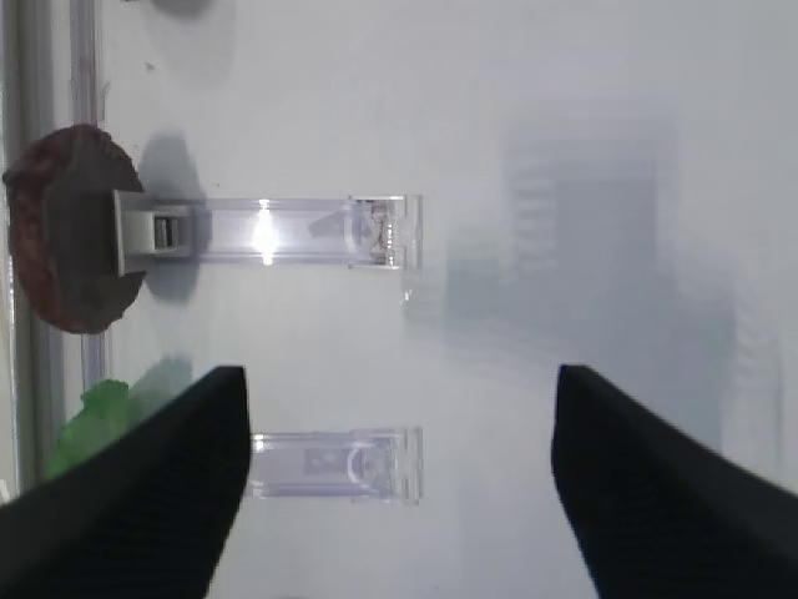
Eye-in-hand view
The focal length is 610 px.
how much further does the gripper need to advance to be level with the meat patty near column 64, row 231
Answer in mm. 125 millimetres
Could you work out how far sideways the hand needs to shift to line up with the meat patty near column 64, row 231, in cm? 13.0 centimetres left
